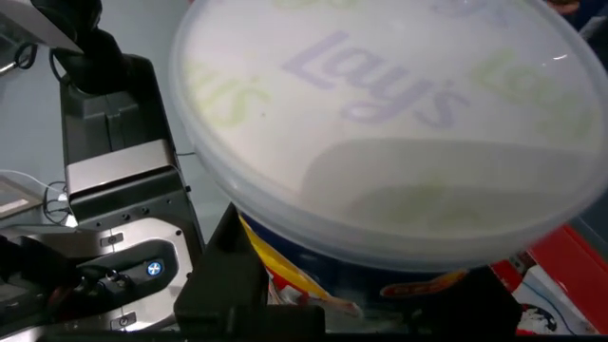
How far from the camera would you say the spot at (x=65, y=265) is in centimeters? 36 cm
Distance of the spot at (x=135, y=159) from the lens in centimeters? 45 cm
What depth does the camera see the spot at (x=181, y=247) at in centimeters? 41 cm
